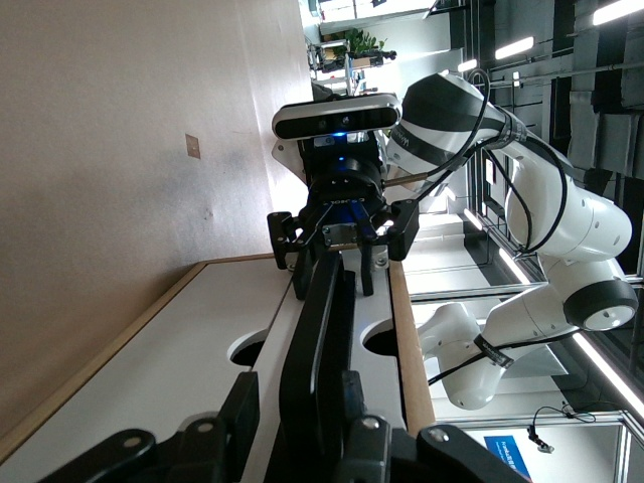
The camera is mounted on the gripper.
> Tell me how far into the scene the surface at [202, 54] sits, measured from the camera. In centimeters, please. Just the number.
47.2
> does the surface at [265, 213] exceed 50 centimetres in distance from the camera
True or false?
True.
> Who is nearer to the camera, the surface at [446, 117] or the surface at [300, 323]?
surface at [300, 323]
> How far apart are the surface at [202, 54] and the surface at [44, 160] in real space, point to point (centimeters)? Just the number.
30.3
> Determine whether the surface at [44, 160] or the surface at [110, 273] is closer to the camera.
surface at [44, 160]
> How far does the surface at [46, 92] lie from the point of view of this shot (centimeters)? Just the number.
23.7
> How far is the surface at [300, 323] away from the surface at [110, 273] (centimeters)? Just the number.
16.7
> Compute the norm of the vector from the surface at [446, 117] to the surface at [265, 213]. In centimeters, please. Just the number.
33.9
